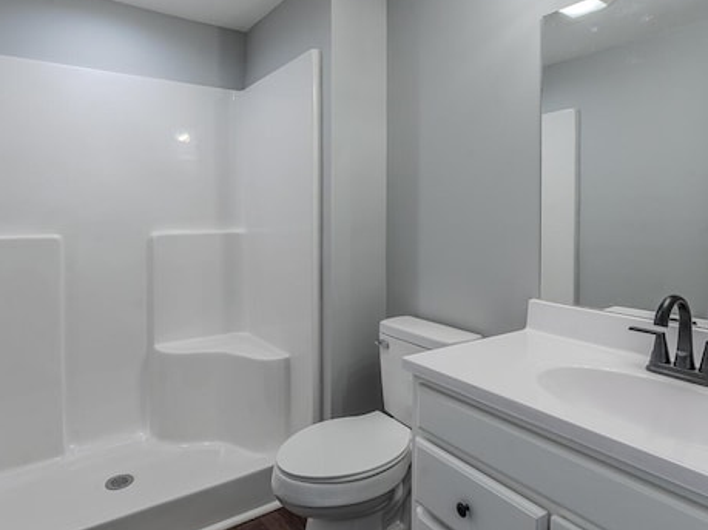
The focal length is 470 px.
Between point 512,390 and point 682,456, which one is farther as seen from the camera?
point 512,390

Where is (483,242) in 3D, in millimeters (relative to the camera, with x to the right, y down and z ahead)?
(457, -77, 1701)

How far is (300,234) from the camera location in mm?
2096

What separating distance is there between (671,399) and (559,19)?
111cm

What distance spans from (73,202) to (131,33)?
0.88 meters

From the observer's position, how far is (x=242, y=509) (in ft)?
6.45

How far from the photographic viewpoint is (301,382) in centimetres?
210

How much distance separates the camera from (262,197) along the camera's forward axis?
2.39 metres

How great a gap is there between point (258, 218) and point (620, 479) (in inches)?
77.6

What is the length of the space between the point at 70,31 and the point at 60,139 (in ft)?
1.64

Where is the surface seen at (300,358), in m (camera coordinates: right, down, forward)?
(-0.24, 0.42, 2.11)

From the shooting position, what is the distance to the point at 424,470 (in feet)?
3.91

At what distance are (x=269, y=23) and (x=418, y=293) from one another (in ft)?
5.15

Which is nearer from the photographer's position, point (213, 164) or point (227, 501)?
point (227, 501)

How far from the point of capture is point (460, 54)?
1763mm

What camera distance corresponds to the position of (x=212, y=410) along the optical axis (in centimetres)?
237

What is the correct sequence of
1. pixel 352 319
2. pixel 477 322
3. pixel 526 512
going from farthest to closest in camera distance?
pixel 352 319
pixel 477 322
pixel 526 512

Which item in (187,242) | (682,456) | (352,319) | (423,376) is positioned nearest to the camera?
(682,456)

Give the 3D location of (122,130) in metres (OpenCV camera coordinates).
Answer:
(-1.13, -0.66, 2.30)

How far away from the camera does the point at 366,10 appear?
204 centimetres

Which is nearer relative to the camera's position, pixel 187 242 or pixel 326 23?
pixel 326 23

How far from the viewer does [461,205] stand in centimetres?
177

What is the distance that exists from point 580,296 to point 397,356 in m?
0.69
